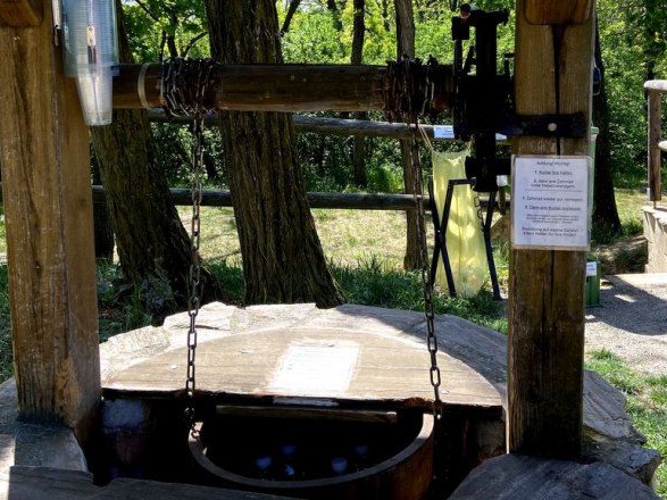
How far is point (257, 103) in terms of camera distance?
9.47 feet

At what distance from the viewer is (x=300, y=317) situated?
405 centimetres

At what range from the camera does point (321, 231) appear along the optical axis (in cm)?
1338

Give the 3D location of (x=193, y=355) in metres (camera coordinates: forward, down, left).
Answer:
(3.12, 0.34, 0.46)

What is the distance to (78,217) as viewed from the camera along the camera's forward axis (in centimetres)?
292

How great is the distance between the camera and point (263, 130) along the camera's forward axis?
5.52 meters

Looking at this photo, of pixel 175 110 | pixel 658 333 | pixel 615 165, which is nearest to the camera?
pixel 175 110

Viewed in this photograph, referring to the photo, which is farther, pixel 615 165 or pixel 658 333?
pixel 615 165

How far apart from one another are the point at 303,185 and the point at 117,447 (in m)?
2.93

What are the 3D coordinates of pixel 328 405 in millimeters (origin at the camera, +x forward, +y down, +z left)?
(3128, 507, 15)

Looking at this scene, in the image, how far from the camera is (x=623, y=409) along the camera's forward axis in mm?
3245

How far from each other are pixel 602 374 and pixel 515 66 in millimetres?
3438

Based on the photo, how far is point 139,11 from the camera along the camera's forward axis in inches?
386

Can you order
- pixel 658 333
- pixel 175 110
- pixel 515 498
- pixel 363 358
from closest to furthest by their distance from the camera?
pixel 515 498 < pixel 175 110 < pixel 363 358 < pixel 658 333

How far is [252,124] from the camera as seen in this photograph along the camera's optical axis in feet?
18.1

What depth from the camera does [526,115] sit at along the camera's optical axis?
2.57 meters

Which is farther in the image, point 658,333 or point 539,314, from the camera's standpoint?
point 658,333

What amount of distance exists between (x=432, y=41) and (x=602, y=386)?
15267 mm

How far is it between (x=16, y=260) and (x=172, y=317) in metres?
1.39

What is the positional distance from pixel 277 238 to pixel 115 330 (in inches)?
44.5

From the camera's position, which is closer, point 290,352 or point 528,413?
point 528,413

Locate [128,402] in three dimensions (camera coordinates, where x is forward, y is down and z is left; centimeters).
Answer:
(322, 52, 69)

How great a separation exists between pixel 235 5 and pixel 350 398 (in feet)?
9.82
